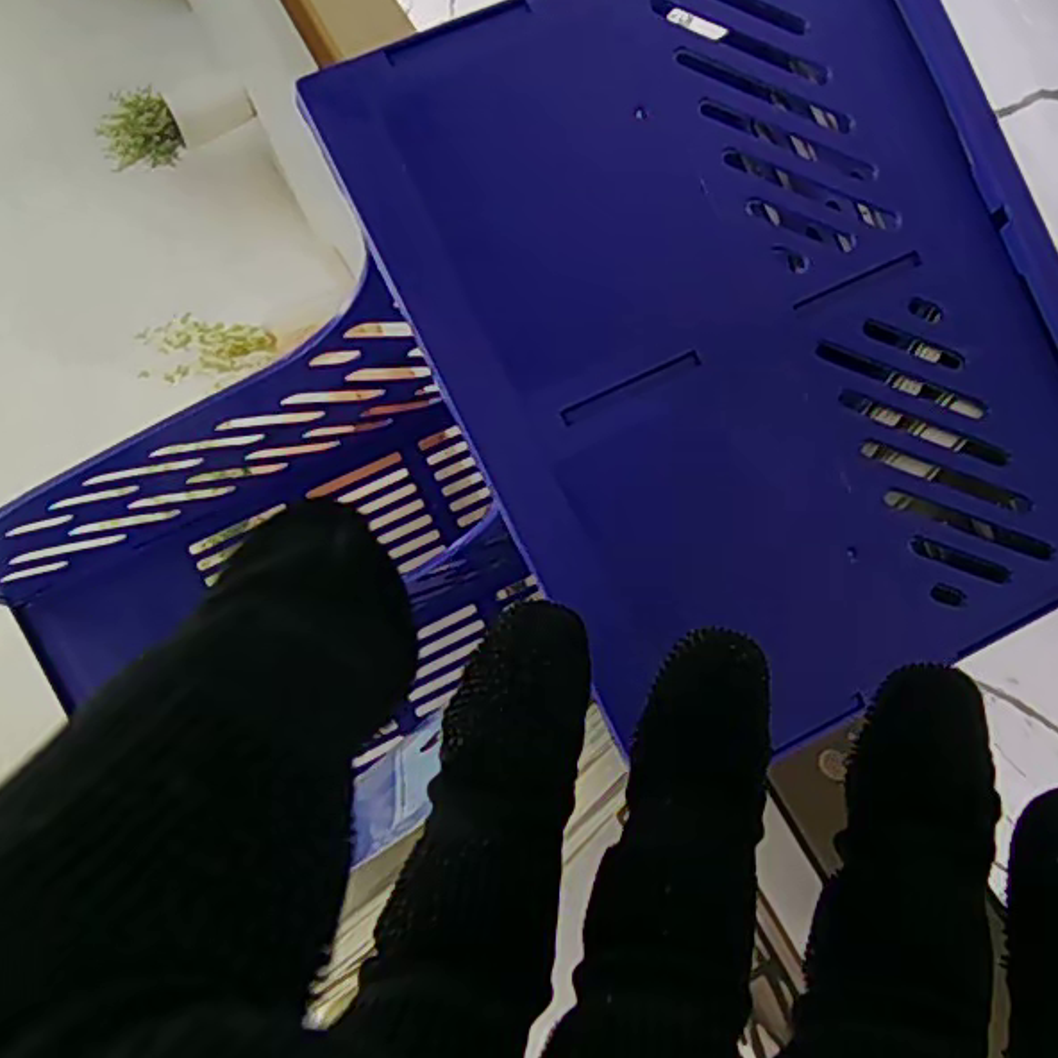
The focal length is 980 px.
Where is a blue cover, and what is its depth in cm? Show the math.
Position in the image: (715, 260)
Edge pixels: (474, 447), (1027, 191)
Apparent size = √((1027 - 474)² + (447 - 191)²) = 609 px
Actual size ≈ 12.5 cm
Distance = focal length · actual size / apparent size = 980 · 12.5 / 609 = 20.1 cm
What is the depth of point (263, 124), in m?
0.836
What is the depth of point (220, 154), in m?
0.821
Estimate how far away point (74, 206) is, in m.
0.799
